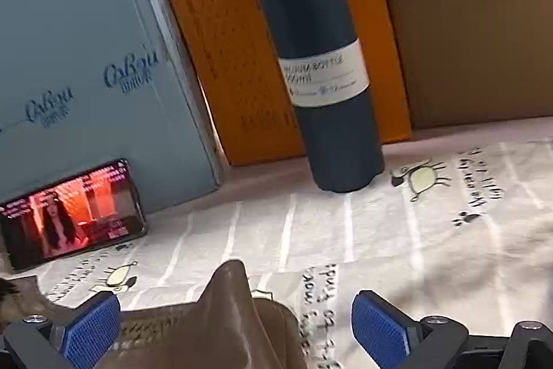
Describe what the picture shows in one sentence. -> A gripper with blue pads reaches over a patterned cloth holding a dark blue bottle, a lit phone and a brown leather-like item, with blue, orange and brown box-like objects behind.
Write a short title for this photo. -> Tabletop items before a gripper
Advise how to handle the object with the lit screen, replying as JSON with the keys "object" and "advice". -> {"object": "phone", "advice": "Grip it gently by its edges and avoid pressing on the screen."}
Is the dark blue vacuum bottle at (318, 64) or the phone at (72, 214) the nearer one? -> the dark blue vacuum bottle
Set the gripper width for the phone at (72, 214): how wide is it, in inches? -> around 2.9 in
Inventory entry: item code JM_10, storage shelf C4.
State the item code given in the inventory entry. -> JM_10
